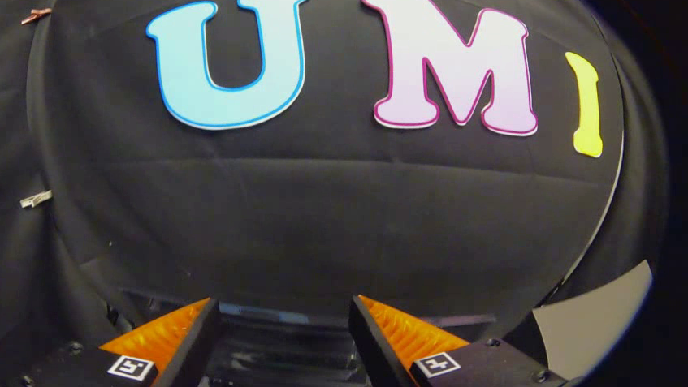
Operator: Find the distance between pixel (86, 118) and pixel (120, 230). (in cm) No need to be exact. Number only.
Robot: 36
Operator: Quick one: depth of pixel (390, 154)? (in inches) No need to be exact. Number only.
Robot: 18
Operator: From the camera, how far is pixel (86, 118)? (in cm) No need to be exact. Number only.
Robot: 39
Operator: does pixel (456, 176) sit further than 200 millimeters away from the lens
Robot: yes
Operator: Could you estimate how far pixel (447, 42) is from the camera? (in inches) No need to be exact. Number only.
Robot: 15
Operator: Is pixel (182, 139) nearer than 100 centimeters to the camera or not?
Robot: yes
